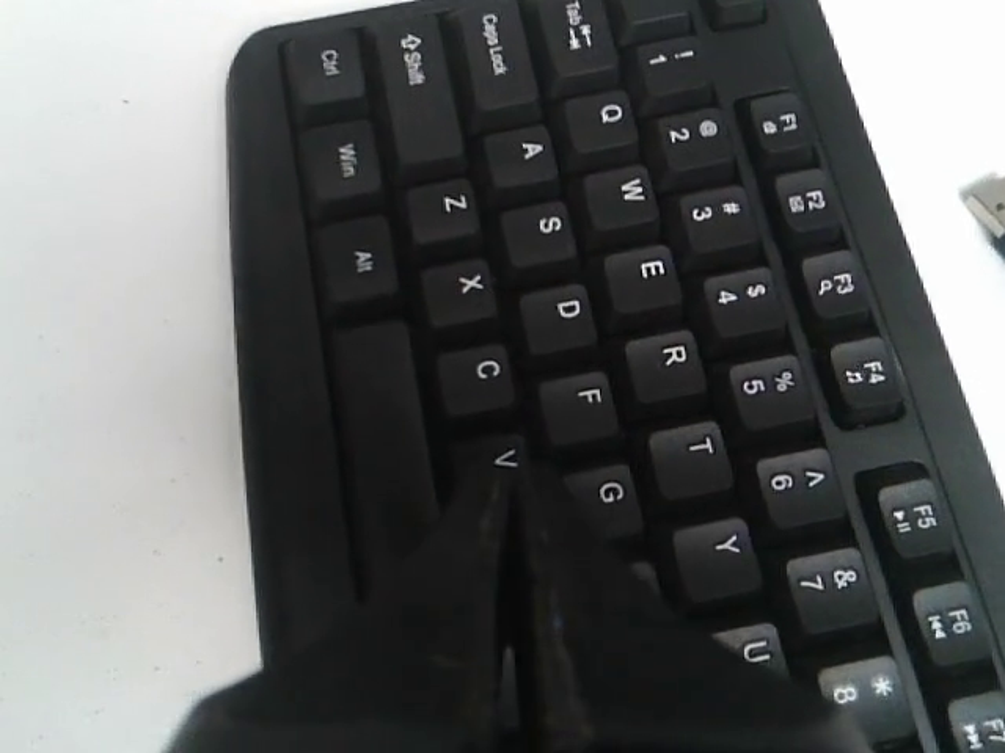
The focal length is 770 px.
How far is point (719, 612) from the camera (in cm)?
14.4
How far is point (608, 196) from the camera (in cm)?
16.6
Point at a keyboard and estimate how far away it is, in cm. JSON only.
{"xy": [588, 236], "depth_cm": 16.5}
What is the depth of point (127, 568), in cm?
16.9
